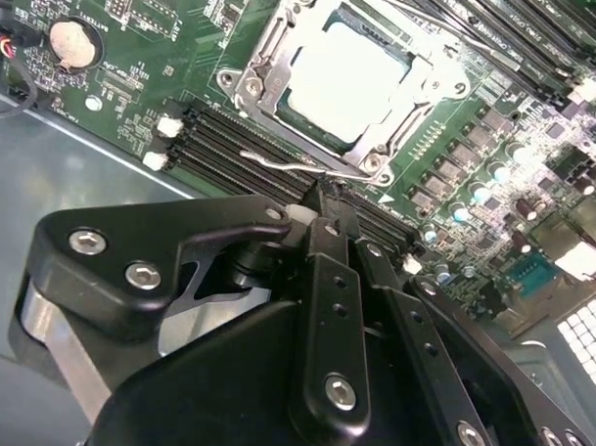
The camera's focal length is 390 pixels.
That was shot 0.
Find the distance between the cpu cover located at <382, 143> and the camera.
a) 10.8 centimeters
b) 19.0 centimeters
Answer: b)
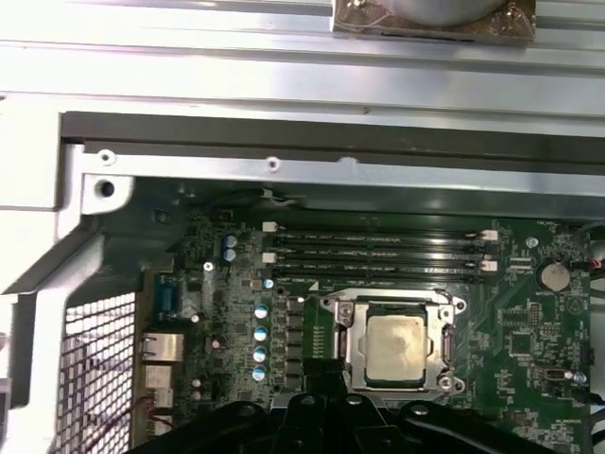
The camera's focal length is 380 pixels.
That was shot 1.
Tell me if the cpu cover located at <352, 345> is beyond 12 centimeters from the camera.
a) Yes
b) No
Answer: a)
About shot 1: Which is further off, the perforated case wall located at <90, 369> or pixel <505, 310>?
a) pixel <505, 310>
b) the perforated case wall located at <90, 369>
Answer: a)
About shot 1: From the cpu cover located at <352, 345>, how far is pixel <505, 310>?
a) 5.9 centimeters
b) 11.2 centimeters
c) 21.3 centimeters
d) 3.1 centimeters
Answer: b)
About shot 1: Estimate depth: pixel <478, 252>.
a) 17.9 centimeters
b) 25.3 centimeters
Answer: b)
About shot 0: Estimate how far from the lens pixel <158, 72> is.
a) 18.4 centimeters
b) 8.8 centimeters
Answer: a)
